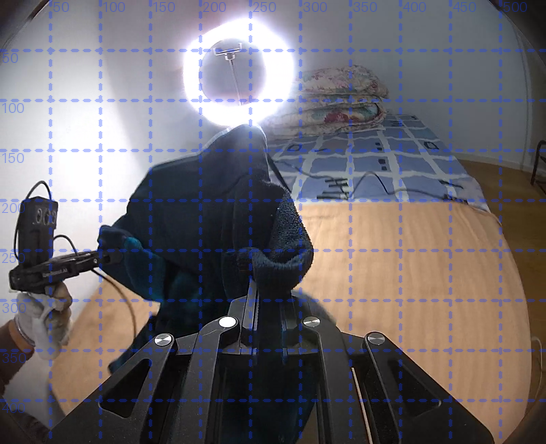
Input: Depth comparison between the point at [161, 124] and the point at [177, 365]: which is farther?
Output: point at [161, 124]
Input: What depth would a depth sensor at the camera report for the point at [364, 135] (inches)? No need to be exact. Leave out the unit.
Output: 30
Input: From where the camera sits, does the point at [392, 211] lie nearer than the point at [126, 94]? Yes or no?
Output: Yes
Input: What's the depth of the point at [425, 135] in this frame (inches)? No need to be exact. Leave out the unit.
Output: 26
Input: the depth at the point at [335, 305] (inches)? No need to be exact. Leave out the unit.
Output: 11
